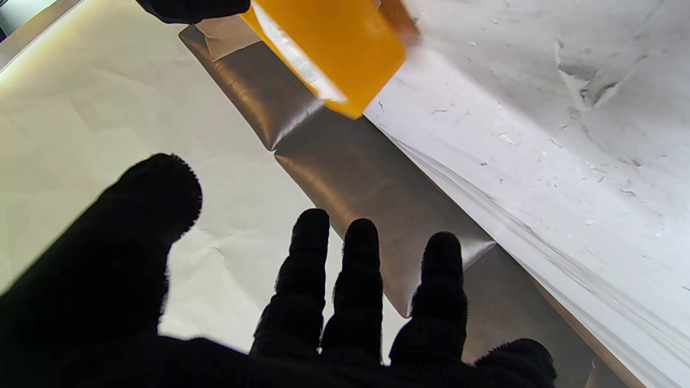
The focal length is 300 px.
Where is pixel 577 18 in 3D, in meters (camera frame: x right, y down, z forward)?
(0.101, -0.078, 0.125)

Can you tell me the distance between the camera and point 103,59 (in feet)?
2.225

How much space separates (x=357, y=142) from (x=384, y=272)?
0.239 meters

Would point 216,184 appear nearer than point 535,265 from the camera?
No

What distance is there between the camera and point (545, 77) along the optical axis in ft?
0.529

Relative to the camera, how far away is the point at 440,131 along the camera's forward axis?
12.92 inches

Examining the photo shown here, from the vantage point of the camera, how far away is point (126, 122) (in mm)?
627

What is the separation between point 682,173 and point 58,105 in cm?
98.3

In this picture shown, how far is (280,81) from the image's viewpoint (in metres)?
0.607

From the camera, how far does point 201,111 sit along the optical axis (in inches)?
24.12

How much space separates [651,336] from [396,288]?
29.6 cm

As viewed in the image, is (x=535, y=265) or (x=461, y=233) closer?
(x=535, y=265)

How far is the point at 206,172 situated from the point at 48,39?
59.4cm

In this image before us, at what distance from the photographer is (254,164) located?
569mm

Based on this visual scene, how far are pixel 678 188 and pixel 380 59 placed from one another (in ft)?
0.611

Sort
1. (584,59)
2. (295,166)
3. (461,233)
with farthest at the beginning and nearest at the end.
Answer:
(295,166), (461,233), (584,59)

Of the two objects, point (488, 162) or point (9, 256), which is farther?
point (9, 256)

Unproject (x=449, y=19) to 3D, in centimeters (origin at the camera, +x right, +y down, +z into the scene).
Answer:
(6.9, -11.5, 18.7)

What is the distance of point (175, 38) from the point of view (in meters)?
0.671

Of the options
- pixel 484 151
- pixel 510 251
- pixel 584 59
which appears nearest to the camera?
pixel 584 59

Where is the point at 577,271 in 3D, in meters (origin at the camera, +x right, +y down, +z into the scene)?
(0.247, 0.076, 0.305)

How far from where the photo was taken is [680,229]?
159 mm

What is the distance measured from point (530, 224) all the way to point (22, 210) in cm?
92.6
